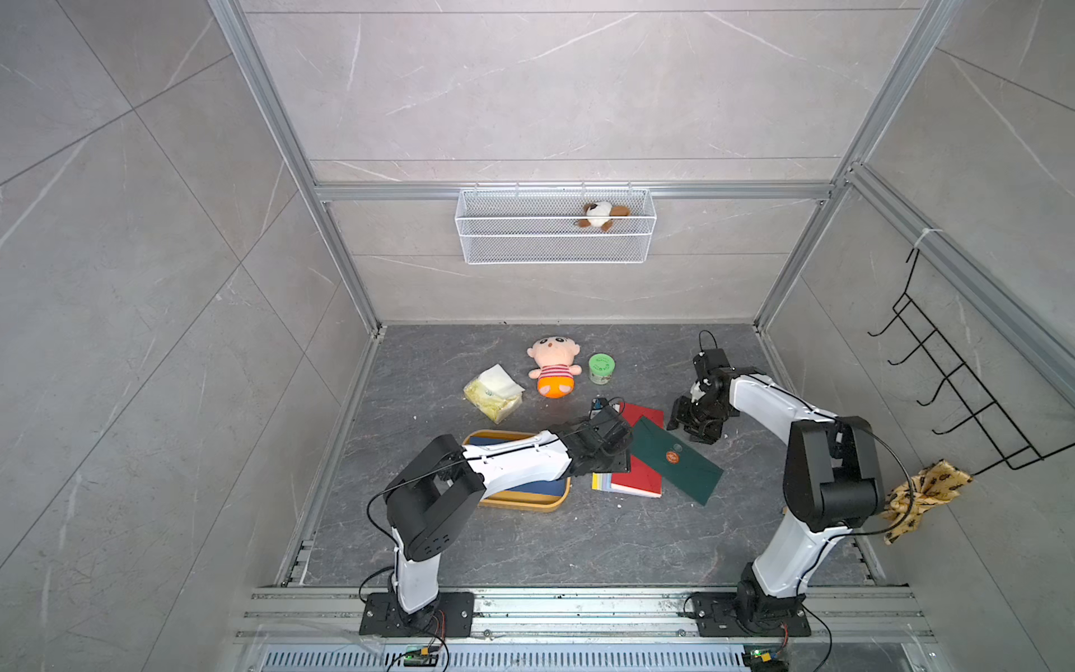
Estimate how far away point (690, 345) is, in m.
1.18
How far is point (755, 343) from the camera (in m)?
1.21
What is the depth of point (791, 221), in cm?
100.8
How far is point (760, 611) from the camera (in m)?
0.65
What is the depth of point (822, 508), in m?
0.49
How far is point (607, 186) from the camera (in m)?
0.92
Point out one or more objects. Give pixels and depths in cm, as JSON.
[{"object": "aluminium mounting rail", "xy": [890, 613], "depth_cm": 76.1}, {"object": "small brown white plush dog", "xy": [593, 209], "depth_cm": 89.1}, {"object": "pink plush doll orange pants", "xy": [555, 354], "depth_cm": 105.0}, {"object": "white wire mesh basket", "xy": [584, 225], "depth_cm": 89.9}]
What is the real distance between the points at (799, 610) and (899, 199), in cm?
79.6
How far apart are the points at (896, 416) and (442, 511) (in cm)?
89.4
